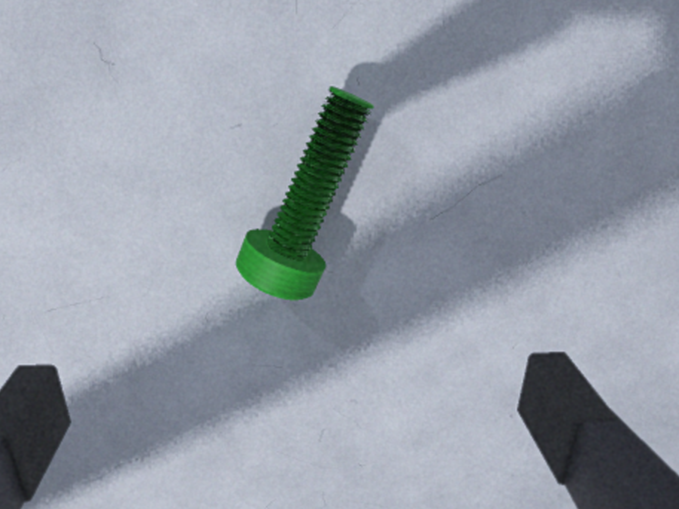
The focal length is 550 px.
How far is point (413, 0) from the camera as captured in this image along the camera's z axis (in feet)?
0.748

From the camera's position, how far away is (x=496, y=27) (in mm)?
234

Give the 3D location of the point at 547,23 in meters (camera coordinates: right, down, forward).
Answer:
(0.084, -0.094, 0.236)

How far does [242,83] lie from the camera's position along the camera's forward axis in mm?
233

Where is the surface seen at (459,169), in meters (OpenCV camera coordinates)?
(0.054, -0.038, 0.255)

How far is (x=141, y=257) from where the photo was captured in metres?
0.258

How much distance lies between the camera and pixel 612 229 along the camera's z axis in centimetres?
27.3

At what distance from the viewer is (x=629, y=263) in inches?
11.05

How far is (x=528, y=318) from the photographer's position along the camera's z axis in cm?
28.8

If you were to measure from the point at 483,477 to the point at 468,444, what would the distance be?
2.8 cm

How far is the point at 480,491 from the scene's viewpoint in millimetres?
332
